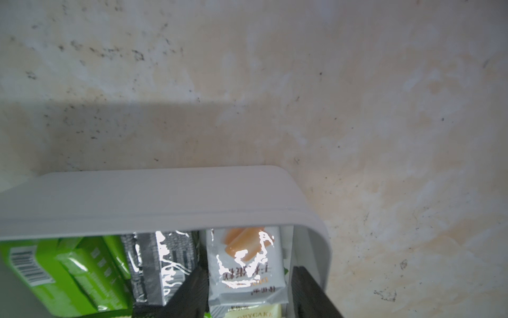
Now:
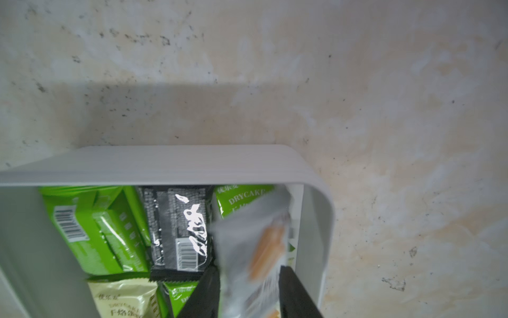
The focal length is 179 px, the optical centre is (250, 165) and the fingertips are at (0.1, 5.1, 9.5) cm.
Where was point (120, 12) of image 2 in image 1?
[83, 22]
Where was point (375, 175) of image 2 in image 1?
[367, 192]
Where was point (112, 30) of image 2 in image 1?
[74, 42]
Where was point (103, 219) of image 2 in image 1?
[70, 259]
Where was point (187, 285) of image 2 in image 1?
out of view
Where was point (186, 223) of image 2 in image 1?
[171, 256]
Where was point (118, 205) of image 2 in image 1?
[88, 241]
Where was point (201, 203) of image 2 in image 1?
[187, 235]
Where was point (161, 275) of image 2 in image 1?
[145, 311]
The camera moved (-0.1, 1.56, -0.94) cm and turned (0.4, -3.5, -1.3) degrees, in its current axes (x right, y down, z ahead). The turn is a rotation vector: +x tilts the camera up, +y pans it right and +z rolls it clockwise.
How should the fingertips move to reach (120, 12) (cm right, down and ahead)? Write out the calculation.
Same point in image 1: (83, 22)
Lens distortion: small, but non-square pixels can throw off triangulation
Depth by eye ~ 10.6 cm
Right of the camera ~ -7.7 cm
Down from the camera ~ -8.5 cm
From the fingertips = (right, down, depth) - fingertips = (-7.7, -8.5, 10.6) - (0.1, 5.1, 9.5) = (-7.8, -13.6, 1.1) cm
Is that point where the fingertips would close? no
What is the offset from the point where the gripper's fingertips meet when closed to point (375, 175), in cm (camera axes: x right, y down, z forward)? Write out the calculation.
Same point in image 1: (367, 192)
Lens distortion: small
With the camera's turn undone = (367, 192) rotated by (-0.4, 3.5, 1.3) degrees = (383, 197)
Parallax in y = 197 - 175 = 22 px
Pixels from centre = 197 - 165 = 32 px
Depth = (focal length * move down - pixels from centre * move ahead) / parallax = (179 * 1.56 - 32 * (-0.94)) / 22 = (279.24 - (-30.08)) / 22 = 309.32 / 22 = 14.1 cm
Right of the camera = (x - centre x) * depth / focal length = (375 - 250) * 14.1 / 179 = 9.8 cm
Down from the camera = (y - centre y) * depth / focal length = (175 - 165) * 14.1 / 179 = 0.8 cm
From the fingertips = (right, down, depth) - fingertips = (9.8, 0.8, 14.1) - (0.1, 5.1, 9.5) = (9.7, -4.3, 4.6) cm
Is that point where the fingertips would close? no
